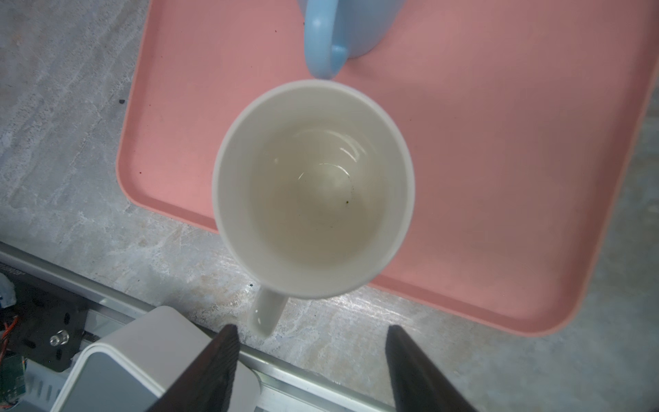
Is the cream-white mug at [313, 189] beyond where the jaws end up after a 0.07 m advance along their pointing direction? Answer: yes
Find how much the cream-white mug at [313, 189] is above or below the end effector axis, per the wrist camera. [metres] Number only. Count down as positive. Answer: -0.013
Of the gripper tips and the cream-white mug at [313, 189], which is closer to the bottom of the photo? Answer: the gripper tips
